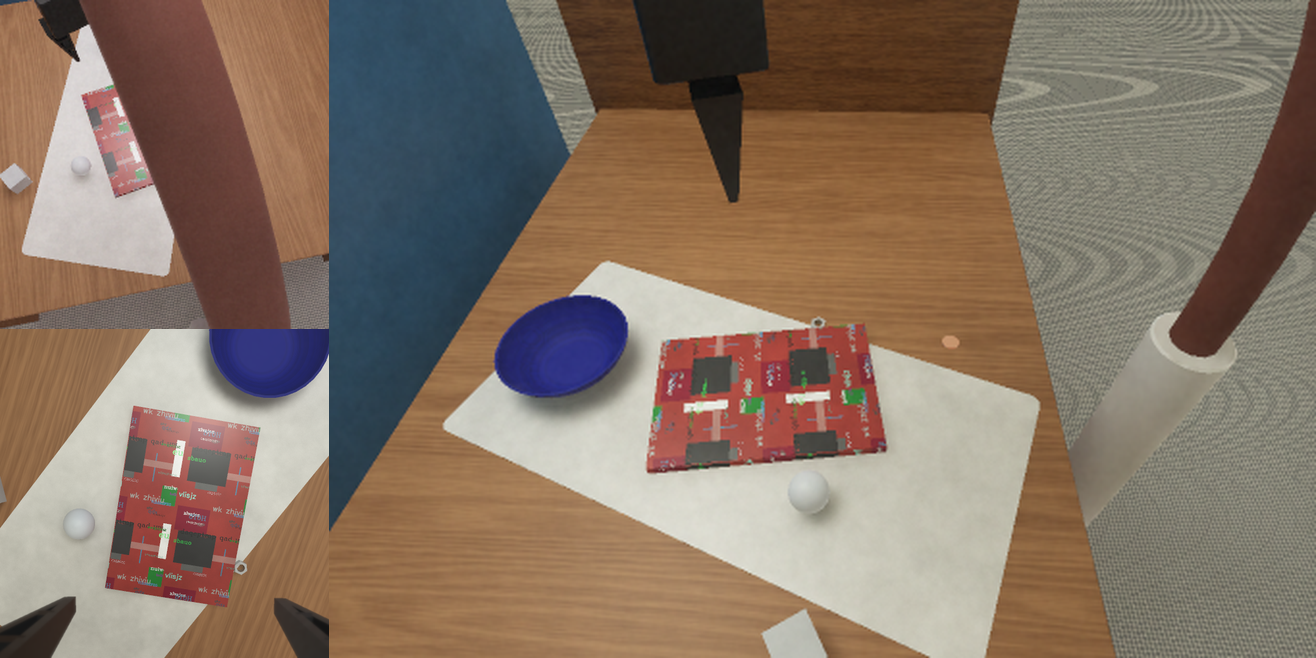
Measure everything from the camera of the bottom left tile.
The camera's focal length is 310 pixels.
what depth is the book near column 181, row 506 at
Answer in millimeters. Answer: 414 millimeters
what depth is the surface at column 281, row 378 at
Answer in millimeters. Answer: 399 millimeters
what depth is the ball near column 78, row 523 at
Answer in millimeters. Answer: 389 millimeters
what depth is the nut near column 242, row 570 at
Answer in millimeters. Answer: 426 millimeters
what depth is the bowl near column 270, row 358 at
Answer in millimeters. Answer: 404 millimeters
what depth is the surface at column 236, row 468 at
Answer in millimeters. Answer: 409 millimeters
